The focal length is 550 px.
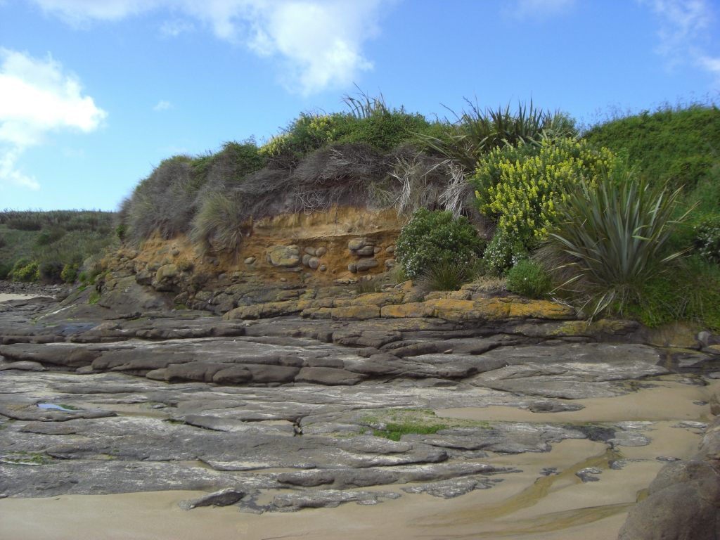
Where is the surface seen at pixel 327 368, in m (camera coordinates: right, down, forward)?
(-0.43, 1.28, 7.10)

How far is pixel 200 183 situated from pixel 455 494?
519 inches

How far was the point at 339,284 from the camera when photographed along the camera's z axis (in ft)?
39.9

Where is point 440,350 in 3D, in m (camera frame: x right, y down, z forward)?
(1.12, 1.12, 7.59)

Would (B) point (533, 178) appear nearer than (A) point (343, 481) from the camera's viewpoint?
No

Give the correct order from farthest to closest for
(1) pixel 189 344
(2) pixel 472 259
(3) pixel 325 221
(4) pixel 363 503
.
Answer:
(3) pixel 325 221, (2) pixel 472 259, (1) pixel 189 344, (4) pixel 363 503

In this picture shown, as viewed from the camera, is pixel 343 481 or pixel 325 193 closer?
pixel 343 481

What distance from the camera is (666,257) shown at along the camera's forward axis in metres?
7.82

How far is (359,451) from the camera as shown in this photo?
4.42 meters

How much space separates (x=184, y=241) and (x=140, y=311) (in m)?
2.24

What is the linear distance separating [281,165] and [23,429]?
401 inches

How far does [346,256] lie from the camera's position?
1265cm

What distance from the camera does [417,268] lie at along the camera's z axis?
10078mm

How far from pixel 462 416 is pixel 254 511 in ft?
8.48

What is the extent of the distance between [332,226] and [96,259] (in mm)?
8802

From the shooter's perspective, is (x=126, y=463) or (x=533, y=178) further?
(x=533, y=178)

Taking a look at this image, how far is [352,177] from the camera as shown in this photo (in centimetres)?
1320

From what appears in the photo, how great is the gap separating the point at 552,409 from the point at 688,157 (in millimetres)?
8476

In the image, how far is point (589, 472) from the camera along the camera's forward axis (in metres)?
4.02

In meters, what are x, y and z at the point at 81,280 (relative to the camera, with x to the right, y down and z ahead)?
(-8.49, 0.33, 16.69)

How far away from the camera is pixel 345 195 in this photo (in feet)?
43.2

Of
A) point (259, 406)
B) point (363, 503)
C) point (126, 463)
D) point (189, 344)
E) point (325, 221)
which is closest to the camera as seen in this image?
point (363, 503)

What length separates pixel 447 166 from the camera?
12.4 m
